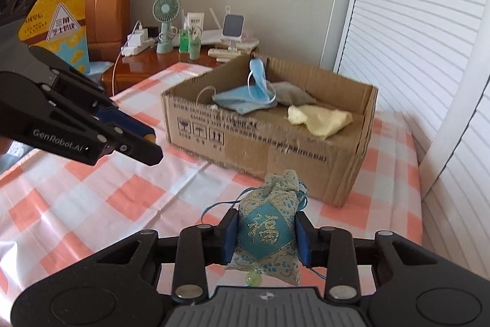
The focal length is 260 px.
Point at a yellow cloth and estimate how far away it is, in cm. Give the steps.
Pixel: (323, 123)
Edge pixels: (287, 115), (344, 126)
Size in the image = sqrt((344 - 287)^2 + (126 - 115)^2) = 58 px
Real size ≈ 9.1 cm
Depth = focal length * real size / size in the image = 260 * 9.1 / 58 = 40.8 cm
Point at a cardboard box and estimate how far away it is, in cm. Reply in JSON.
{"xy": [257, 144], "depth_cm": 28.5}
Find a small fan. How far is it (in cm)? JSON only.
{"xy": [165, 6], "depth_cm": 75.1}
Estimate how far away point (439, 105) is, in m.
0.396
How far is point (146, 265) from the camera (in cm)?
6.7
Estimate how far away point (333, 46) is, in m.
1.011
